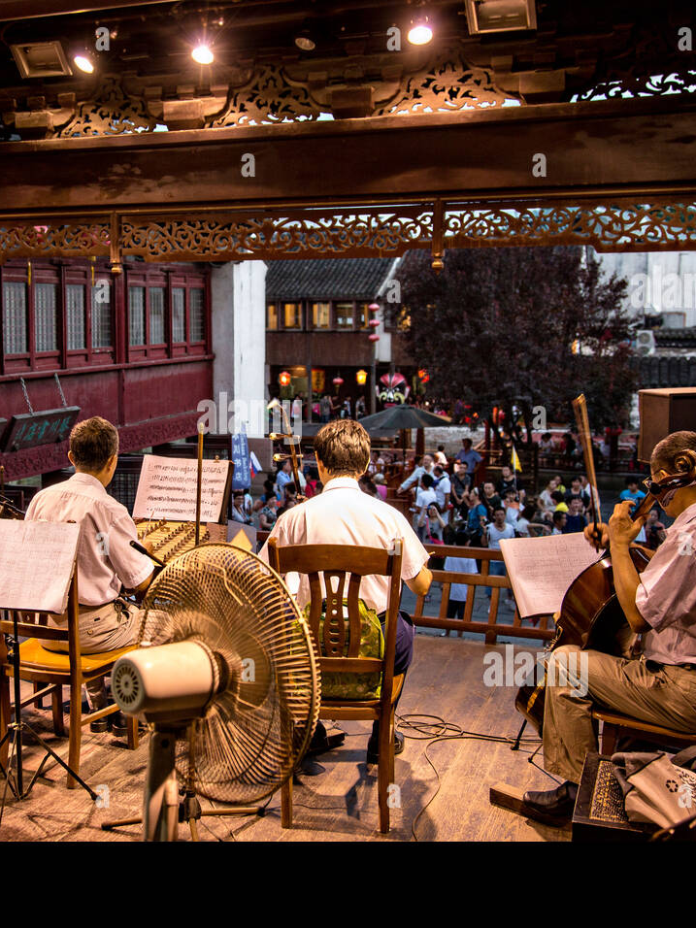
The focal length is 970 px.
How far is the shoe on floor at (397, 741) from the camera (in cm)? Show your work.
Edge pixels: (375, 723), (375, 764)
Physical size: about 19.8 cm
Size in the image = 764 - 723 = 41 px
Distance from the camera = focal length * physical size / size in the image = 970 * 19.8 / 41 = 468.4 cm
